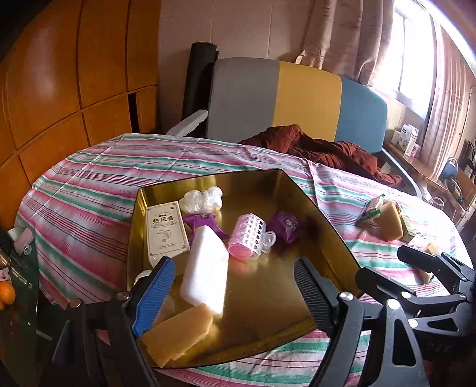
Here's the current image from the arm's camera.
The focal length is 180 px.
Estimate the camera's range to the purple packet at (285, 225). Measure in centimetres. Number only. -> 27.1
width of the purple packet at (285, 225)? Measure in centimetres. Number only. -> 5.0
